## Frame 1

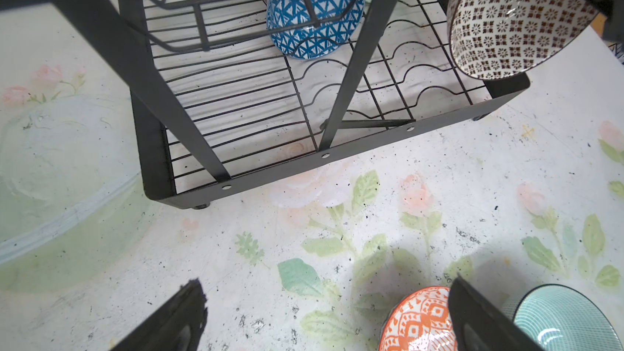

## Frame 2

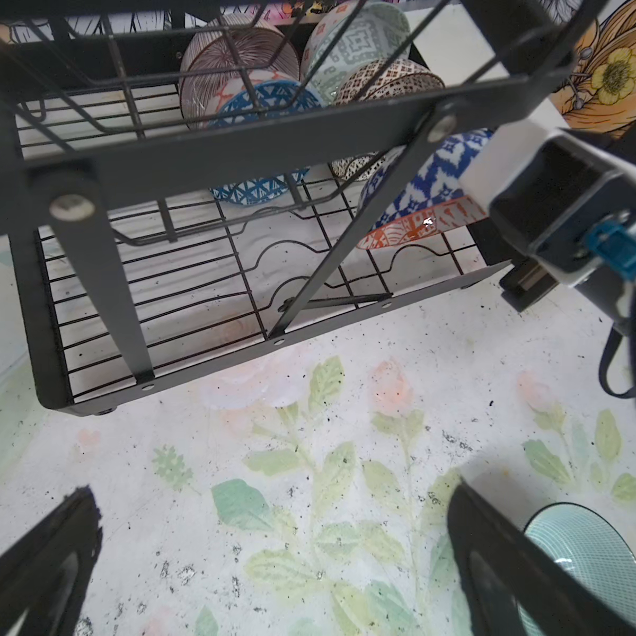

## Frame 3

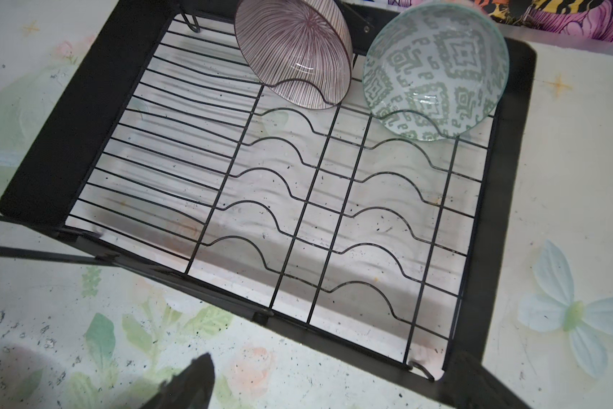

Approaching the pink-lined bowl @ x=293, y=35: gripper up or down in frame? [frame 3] Up.
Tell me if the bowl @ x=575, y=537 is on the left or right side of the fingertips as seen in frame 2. Right.
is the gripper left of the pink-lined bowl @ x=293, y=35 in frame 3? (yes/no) No.
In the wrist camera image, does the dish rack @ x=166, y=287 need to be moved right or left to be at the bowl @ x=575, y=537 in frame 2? Right.
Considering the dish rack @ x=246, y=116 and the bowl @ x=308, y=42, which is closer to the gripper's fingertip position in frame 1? The dish rack.
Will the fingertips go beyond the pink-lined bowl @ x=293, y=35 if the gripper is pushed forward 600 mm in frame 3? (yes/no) Yes.
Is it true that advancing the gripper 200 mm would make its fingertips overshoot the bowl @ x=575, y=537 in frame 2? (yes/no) Yes.
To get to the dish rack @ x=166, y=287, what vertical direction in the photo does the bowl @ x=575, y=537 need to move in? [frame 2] Up.
